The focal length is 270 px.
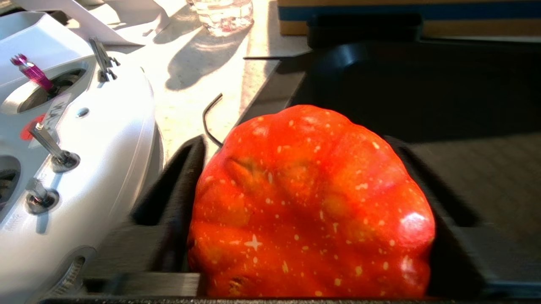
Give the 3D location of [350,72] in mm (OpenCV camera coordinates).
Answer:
(72, -71, 241)

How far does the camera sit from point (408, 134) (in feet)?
0.61

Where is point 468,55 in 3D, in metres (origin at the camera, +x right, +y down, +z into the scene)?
(0.160, -0.078, 0.216)

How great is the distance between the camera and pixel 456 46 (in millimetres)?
218

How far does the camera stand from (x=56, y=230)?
0.11 m

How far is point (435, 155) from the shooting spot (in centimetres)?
16.9

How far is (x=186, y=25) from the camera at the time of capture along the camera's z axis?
0.36 metres

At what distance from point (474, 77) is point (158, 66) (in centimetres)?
29.8

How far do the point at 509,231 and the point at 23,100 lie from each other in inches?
11.51

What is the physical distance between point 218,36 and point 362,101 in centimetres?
20.4

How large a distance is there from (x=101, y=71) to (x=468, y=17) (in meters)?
0.30

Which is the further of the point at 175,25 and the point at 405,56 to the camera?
the point at 175,25

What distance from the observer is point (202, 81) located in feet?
0.88

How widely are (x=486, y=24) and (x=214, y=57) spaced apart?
0.847 ft

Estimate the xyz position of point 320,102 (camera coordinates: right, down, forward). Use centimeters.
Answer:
(4.1, -4.1, 22.4)

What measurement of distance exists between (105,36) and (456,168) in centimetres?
38.2

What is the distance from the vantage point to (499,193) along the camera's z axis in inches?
5.71

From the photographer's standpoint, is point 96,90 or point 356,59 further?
point 356,59

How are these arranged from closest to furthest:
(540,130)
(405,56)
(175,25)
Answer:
(540,130) < (405,56) < (175,25)

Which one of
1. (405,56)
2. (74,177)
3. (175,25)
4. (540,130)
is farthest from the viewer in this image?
(175,25)

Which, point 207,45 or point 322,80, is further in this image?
point 207,45

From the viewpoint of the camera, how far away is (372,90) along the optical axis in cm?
22.1

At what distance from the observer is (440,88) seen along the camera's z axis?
0.21 meters
